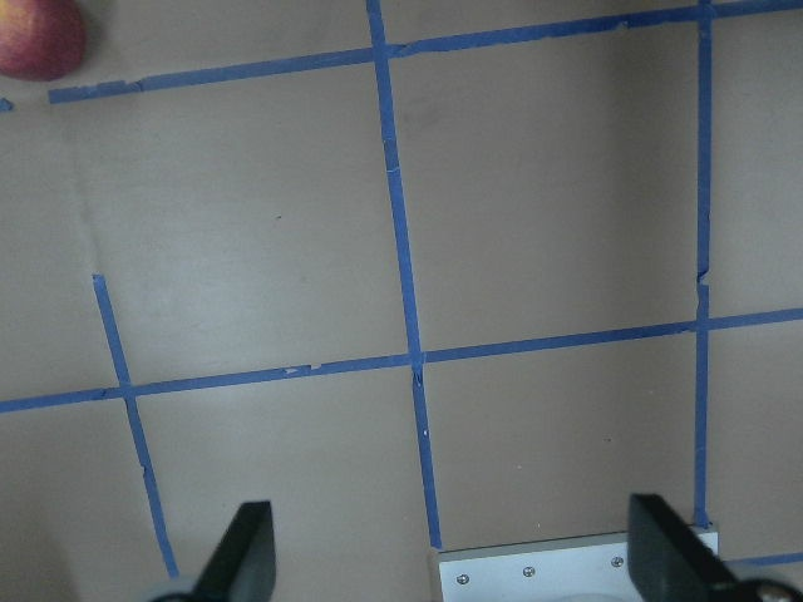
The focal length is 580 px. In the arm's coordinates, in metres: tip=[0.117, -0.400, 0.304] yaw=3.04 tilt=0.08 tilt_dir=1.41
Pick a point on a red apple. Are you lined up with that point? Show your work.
Red apple: pixel (43, 34)
Going straight down, the gripper lands at: (421, 297)
Error right in the picture ≈ -0.244 m
Error up in the picture ≈ 0.192 m
Picture right, in the arm's axes = (cos(yaw), sin(yaw)) = (cos(3.04), sin(3.04)) = (-0.995, 0.101)
Picture up, in the arm's axes = (-sin(yaw), cos(yaw)) = (-0.101, -0.995)
Move = error right × picture right + error up × picture up = -0.244 × (-0.995, 0.101) + 0.192 × (-0.101, -0.995) = (0.223, -0.216) m
New position = tip + move = (0.117, -0.400) + (0.223, -0.216) = (0.340, -0.616) m
Distance to move = √(0.223² + (-0.216)²) = 0.310 m
Lined up (within 0.02 m)? 0.310 ≥ 0.02, so no
